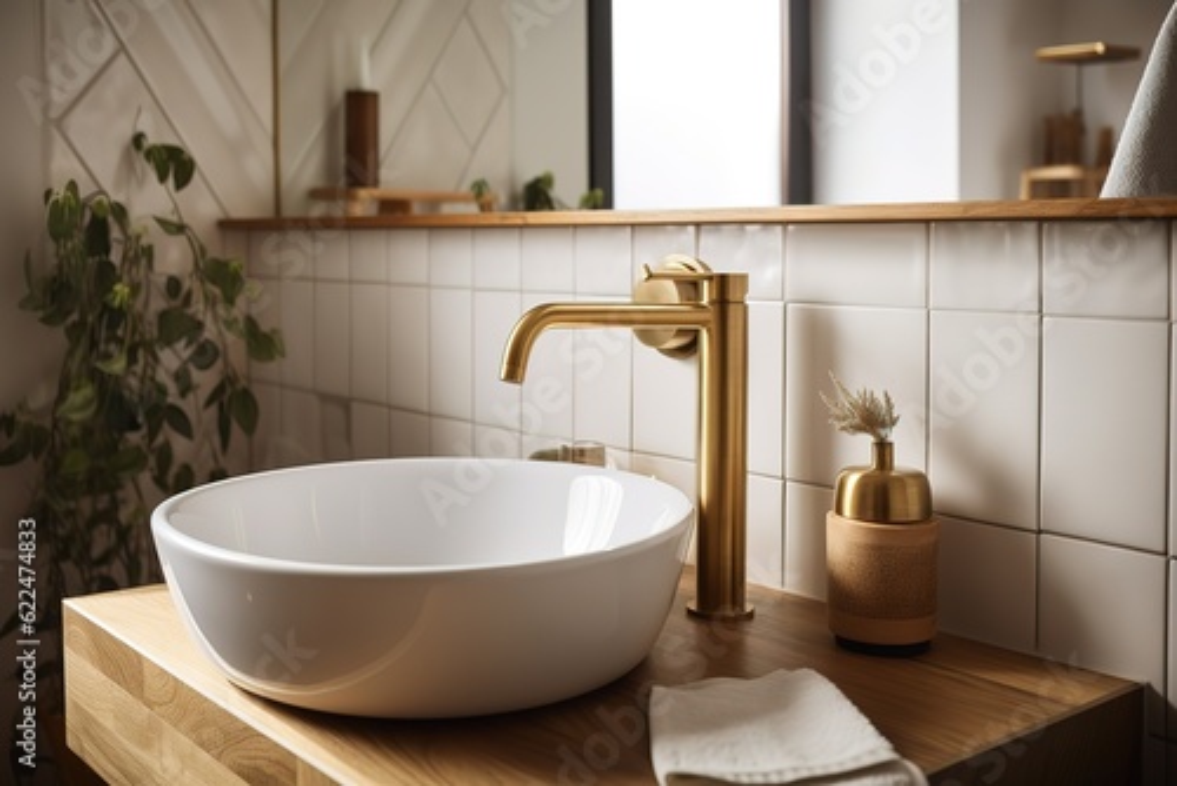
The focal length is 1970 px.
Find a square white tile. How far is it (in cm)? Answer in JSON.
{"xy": [1105, 431], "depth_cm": 145.6}
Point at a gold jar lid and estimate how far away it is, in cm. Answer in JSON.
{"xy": [883, 490], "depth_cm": 150.1}
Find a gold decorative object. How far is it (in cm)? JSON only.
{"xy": [879, 537], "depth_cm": 150.1}
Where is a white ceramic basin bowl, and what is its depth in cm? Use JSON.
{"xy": [424, 582], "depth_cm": 133.1}
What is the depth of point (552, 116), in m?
2.073
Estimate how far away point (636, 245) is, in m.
1.824
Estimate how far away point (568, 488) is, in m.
1.715
